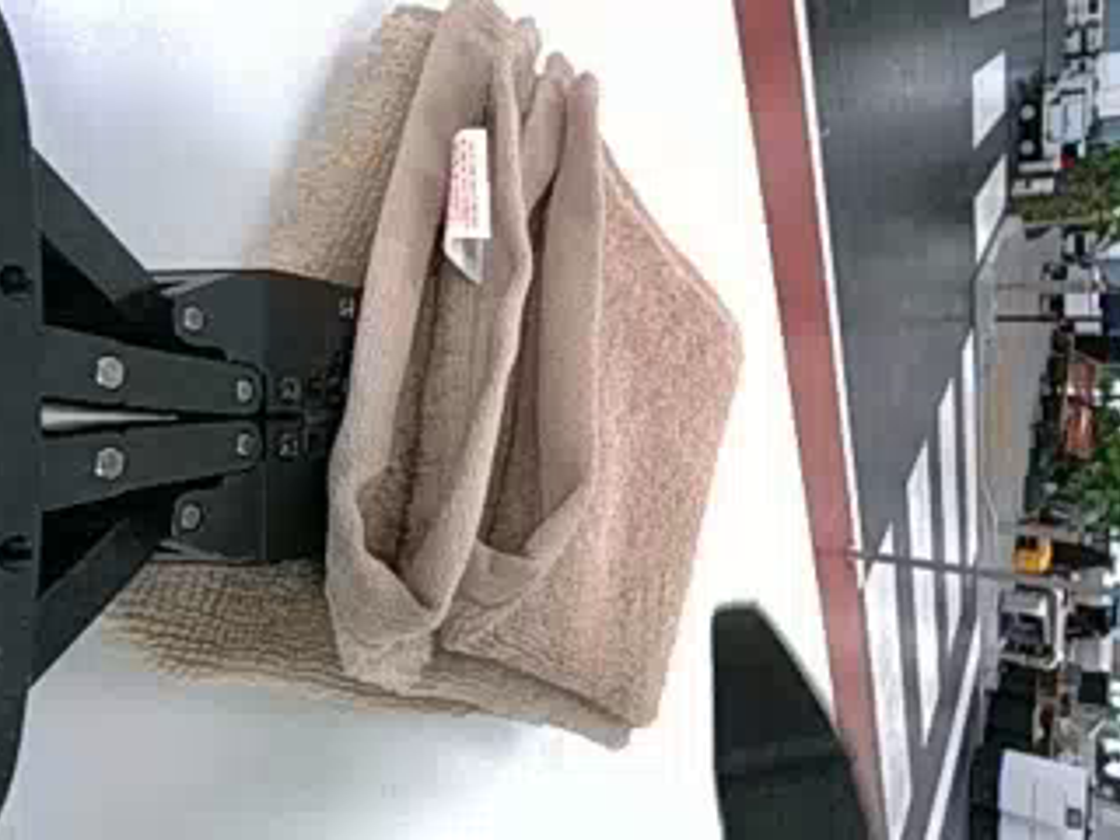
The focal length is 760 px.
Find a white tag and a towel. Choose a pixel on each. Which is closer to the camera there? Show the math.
White tag: pixel (470, 183), depth ≈ 21.8 cm
Towel: pixel (652, 439), depth ≈ 31.6 cm
Depths: 21.8 < 31.6
Answer: white tag
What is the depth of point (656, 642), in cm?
29.9
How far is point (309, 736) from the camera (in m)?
0.246
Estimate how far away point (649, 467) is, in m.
0.314
